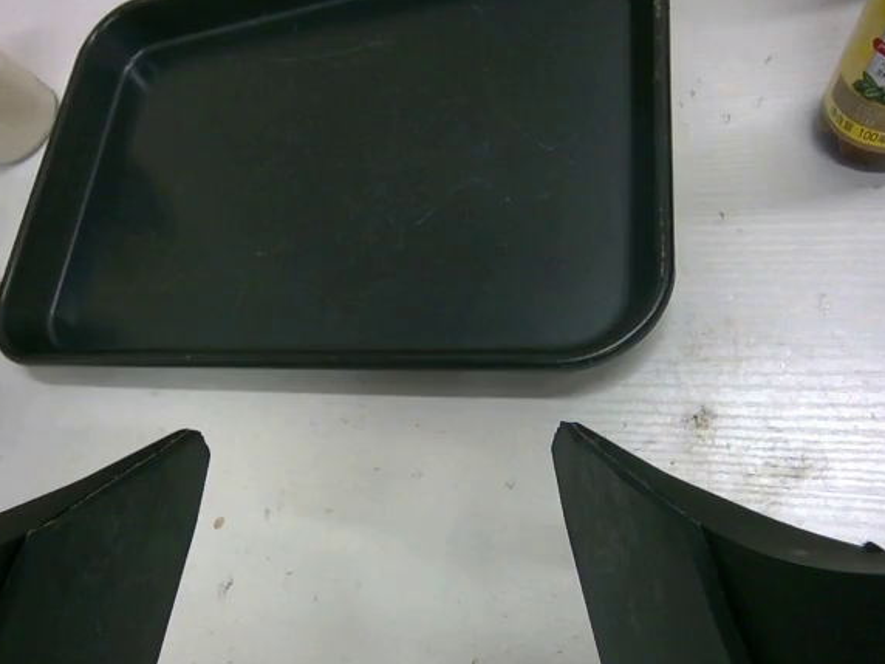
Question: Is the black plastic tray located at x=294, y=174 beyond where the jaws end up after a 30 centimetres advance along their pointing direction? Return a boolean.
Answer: False

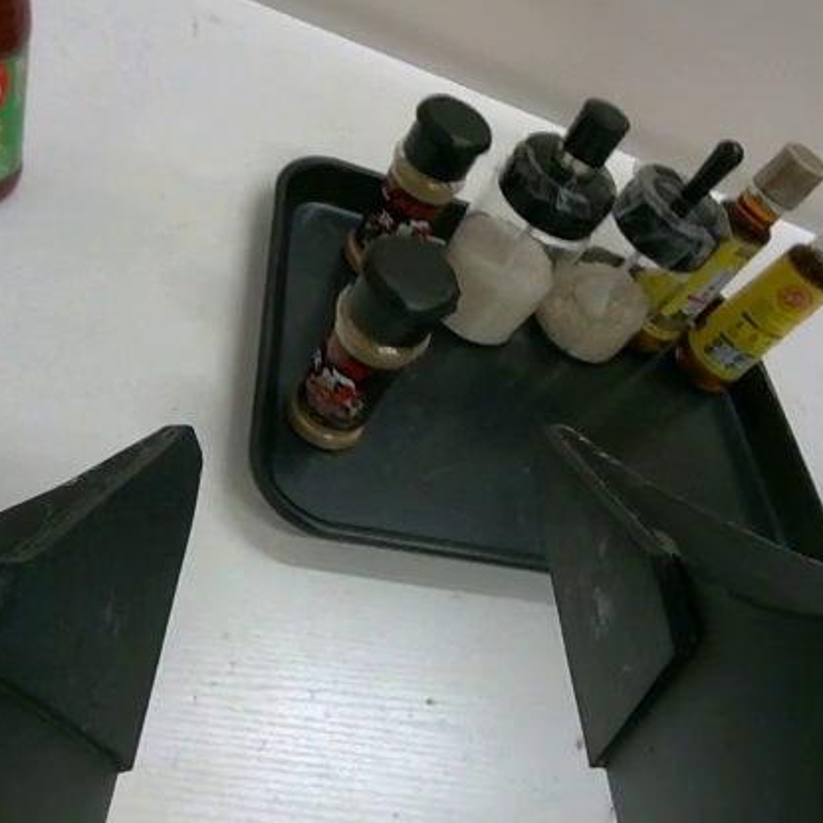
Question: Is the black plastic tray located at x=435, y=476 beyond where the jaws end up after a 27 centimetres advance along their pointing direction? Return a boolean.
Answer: False

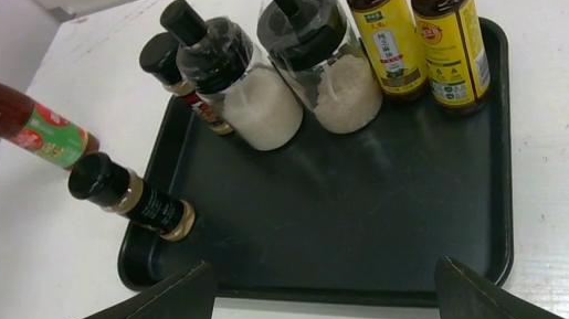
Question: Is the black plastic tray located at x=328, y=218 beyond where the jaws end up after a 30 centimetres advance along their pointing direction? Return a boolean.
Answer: False

